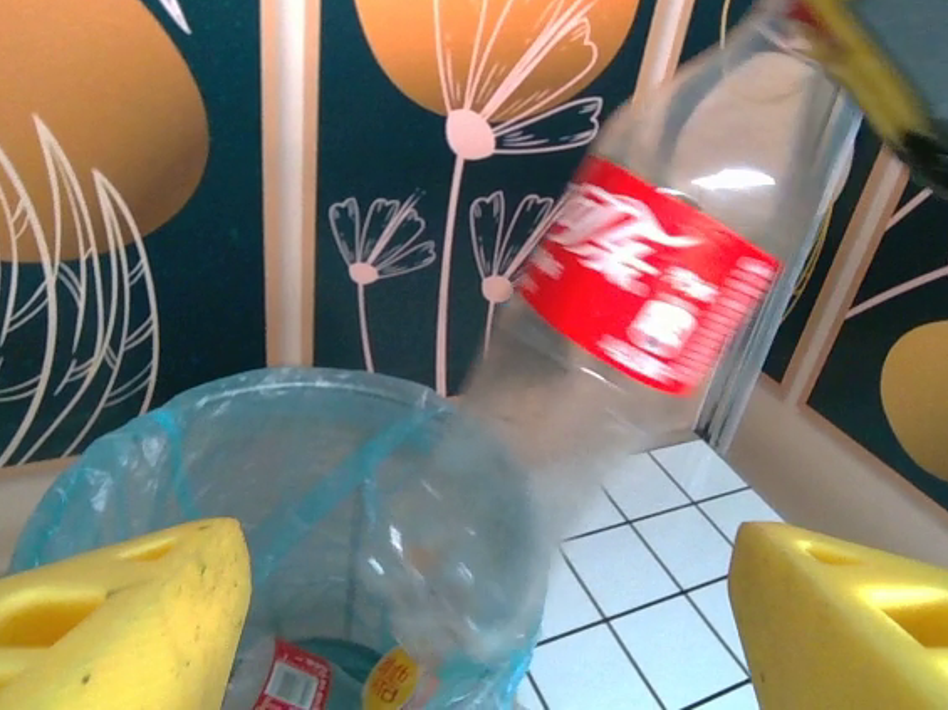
| the bin at x=296, y=677 approach depth from the jaw tips | 214 mm |
| the bin at x=296, y=677 lateral offset from jaws | Left: 125 mm |
